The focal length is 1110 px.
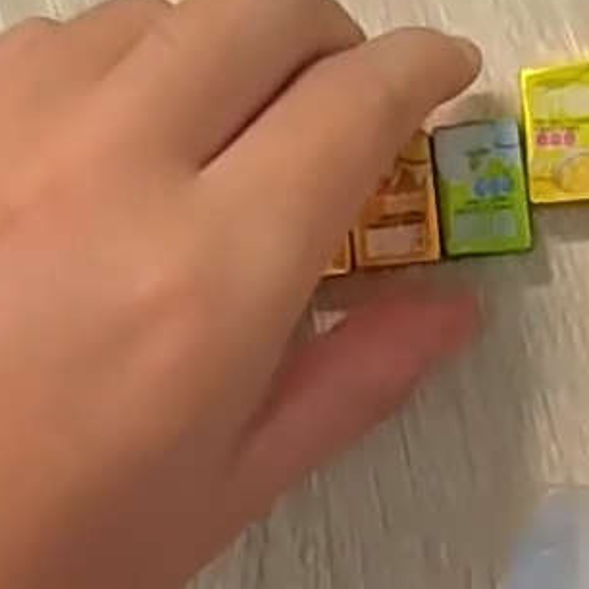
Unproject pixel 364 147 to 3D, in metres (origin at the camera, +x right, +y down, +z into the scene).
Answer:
(0.011, -0.022, 0.165)

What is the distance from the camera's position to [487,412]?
0.707ft

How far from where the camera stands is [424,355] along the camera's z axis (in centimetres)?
20.2

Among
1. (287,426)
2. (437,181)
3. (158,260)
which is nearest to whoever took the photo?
(158,260)

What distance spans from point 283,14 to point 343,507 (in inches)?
4.02

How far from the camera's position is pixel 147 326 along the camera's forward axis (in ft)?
0.49

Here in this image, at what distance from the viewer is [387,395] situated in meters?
0.20

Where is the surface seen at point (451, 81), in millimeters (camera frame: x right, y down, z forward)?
(27, -37, 190)

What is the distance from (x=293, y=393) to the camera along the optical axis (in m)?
0.19

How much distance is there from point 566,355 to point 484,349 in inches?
0.63

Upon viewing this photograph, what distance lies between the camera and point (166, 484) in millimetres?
161

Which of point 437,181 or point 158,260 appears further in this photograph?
point 437,181

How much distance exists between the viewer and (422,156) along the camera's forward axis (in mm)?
211

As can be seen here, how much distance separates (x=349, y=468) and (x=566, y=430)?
0.04 metres

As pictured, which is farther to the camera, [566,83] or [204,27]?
[566,83]

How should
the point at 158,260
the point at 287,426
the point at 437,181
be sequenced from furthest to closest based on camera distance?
the point at 437,181 → the point at 287,426 → the point at 158,260

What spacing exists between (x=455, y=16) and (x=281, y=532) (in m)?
0.11

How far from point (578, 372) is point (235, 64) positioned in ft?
0.30

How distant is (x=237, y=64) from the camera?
6.48 inches

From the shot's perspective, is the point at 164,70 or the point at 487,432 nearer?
the point at 164,70

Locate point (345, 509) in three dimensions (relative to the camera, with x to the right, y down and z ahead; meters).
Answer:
(0.010, 0.043, 0.223)

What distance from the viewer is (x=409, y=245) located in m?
0.21

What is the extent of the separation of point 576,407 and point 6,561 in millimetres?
109
